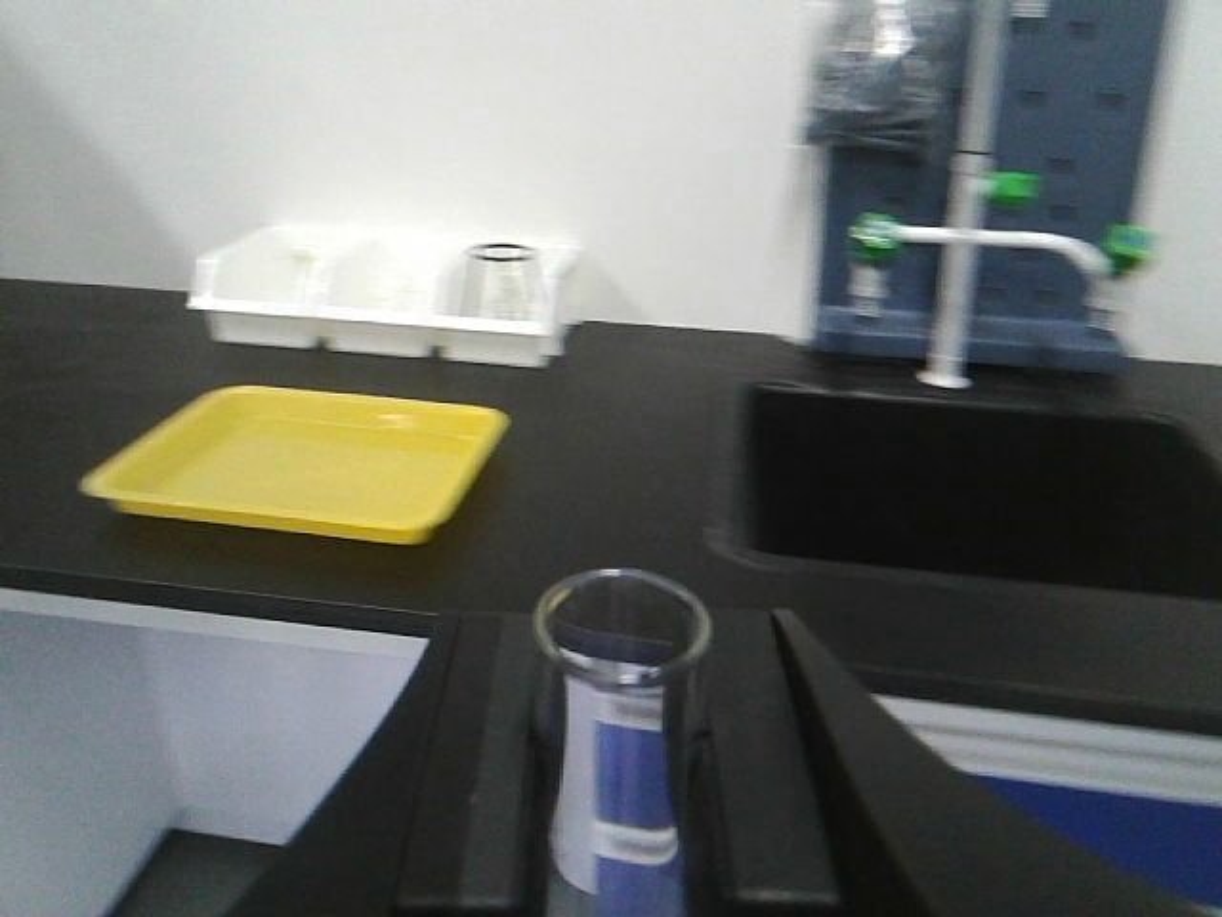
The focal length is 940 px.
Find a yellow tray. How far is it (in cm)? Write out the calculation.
Pixel: (319, 463)
Edge pixels: (128, 446), (474, 478)
Apparent size = √((474 - 128)² + (478 - 446)²) = 347 px
Physical size ≈ 33.9 cm
Depth = focal length × physical size / apparent size = 940 × 33.9 / 347 = 91.8 cm
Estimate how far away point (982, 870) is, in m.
0.07
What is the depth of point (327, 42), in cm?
130.0
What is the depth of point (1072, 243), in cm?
106.8
